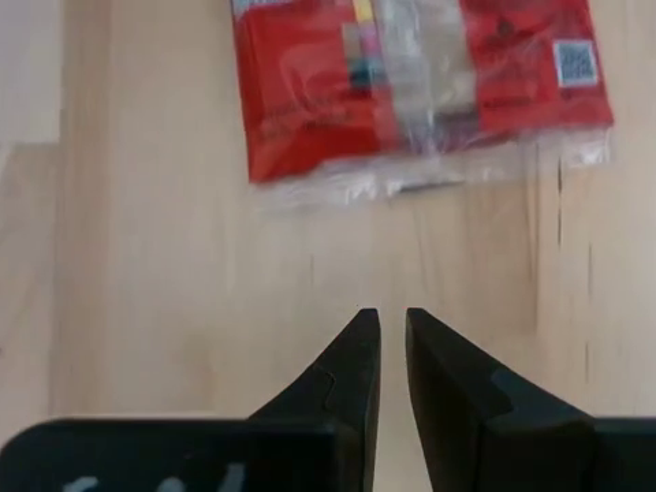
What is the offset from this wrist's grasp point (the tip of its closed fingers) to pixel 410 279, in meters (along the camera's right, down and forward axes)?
(0.007, -0.009, 0.019)

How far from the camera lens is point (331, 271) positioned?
12.9 cm

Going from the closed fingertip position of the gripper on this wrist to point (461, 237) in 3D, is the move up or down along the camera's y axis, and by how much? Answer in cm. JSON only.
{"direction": "up", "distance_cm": 2.1}

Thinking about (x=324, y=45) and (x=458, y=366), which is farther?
(x=324, y=45)

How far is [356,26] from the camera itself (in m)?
0.12

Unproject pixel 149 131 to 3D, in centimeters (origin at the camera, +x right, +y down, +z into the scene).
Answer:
(-5.3, -3.4, 13.6)

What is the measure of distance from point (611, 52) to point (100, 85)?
157mm

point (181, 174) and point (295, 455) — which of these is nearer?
point (295, 455)

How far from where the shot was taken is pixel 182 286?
0.429 feet

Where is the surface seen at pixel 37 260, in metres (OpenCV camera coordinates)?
(-0.084, 0.004, 0.134)

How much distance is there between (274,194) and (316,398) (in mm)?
79

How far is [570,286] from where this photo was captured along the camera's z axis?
0.12 meters

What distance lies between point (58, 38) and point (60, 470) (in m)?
0.14

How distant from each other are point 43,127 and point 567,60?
0.15m

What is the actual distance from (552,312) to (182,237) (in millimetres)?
110

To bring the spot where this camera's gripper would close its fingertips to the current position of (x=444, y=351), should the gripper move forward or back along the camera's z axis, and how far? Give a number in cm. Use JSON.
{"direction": "back", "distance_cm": 2.9}

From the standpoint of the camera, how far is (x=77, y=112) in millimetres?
138

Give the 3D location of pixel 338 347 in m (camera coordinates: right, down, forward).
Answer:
(0.002, 0.019, 0.082)

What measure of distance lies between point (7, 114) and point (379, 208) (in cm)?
11.6

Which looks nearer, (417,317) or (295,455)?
(295,455)

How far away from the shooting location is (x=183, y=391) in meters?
0.13

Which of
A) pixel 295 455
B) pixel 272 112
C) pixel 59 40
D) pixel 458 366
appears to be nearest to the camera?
pixel 295 455

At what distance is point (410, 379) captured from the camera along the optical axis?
0.326 ft

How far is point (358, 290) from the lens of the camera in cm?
12.8

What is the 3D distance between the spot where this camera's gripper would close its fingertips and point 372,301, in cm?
2.0

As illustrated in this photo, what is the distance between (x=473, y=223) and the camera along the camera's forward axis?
0.13m

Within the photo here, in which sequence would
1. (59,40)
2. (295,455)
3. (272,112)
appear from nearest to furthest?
(295,455) < (272,112) < (59,40)
